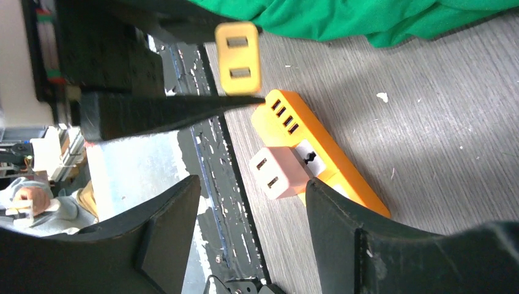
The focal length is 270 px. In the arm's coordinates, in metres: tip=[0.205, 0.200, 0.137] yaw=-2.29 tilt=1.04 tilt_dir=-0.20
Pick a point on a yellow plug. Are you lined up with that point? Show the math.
Yellow plug: at (235, 33)
Going straight down, the gripper lands at: (328, 168)
Error right in the image ≈ -0.013 m
Error up in the image ≈ 0.087 m
Image right, in the arm's axes = (cos(yaw), sin(yaw)) = (cos(-2.29), sin(-2.29)) = (-0.659, -0.752)
Image up, in the arm's axes = (-sin(yaw), cos(yaw)) = (0.752, -0.659)
Move = error right * image right + error up * image up = -0.013 * (-0.659, -0.752) + 0.087 * (0.752, -0.659) = (0.074, -0.048) m
Target = tip + move = (0.205, 0.200) + (0.074, -0.048) = (0.279, 0.152) m
Distance to move = sqrt(0.074^2 + (-0.048)^2) = 0.088 m
Lined up (within 0.02 m)? 0.088 >= 0.02, so no
